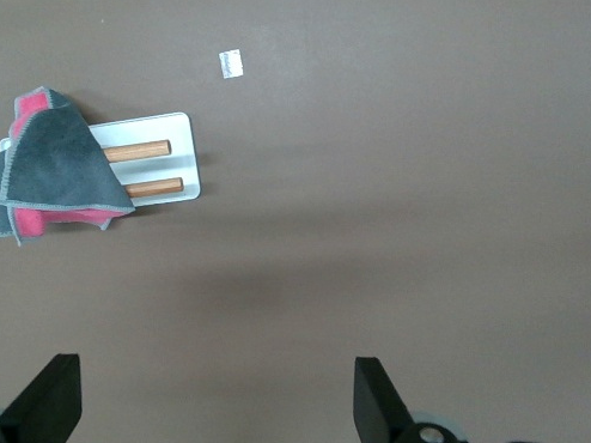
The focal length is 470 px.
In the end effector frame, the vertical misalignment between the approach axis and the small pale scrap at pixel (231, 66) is 17.3 cm up.
